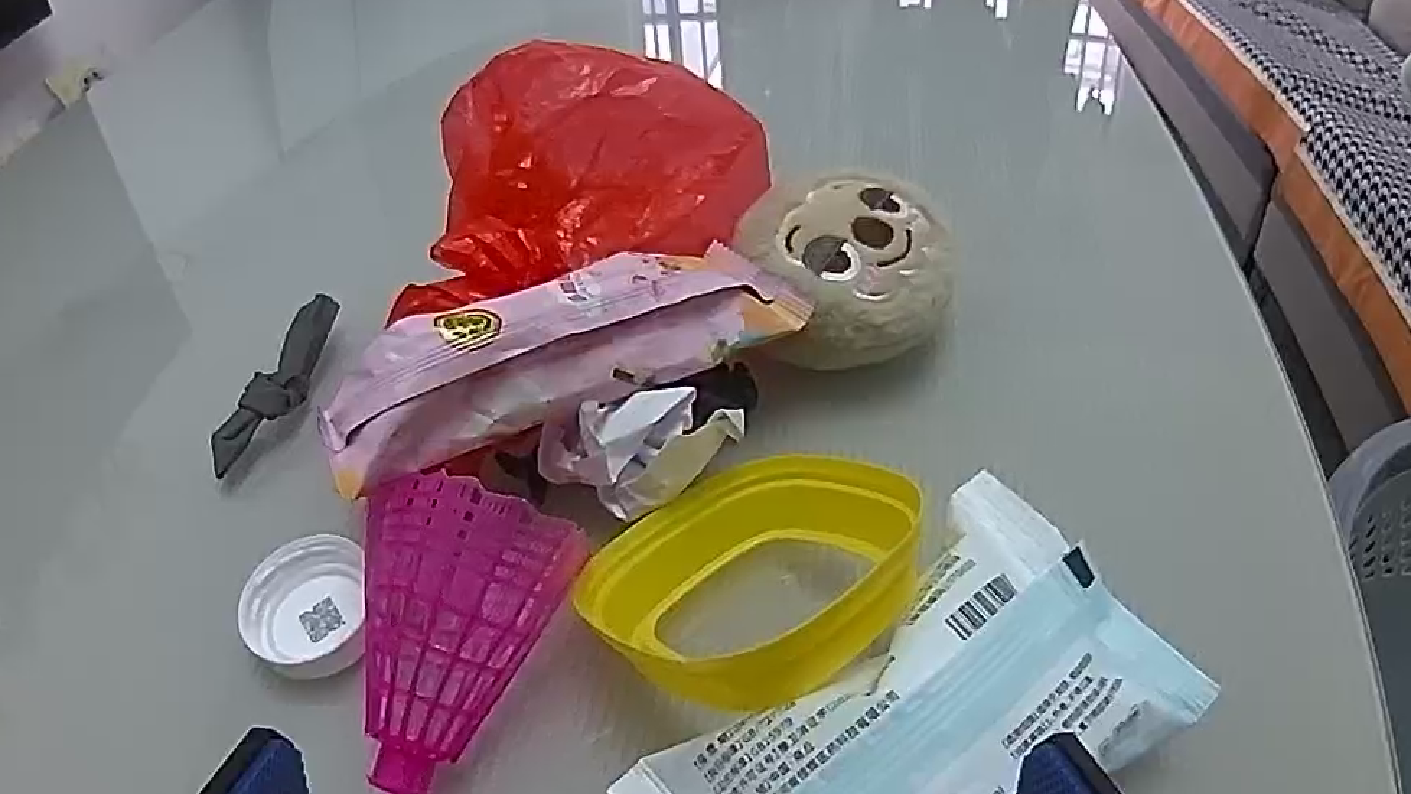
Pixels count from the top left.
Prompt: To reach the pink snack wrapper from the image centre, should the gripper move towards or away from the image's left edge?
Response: towards

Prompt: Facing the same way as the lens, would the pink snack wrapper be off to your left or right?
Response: left

